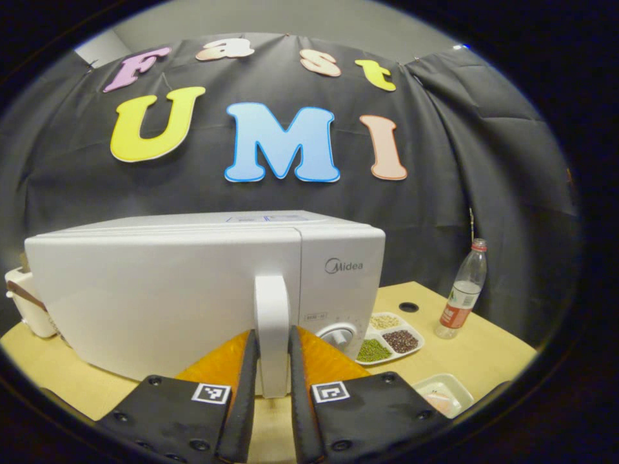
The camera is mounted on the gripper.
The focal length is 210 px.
[INFO] depth gap pixel (290, 183) vs the microwave at (169, 296): 0.450 m
[INFO] depth gap pixel (414, 262) vs pixel (354, 294): 0.552 m
[INFO] depth gap pixel (433, 252) vs pixel (297, 165): 0.157 m
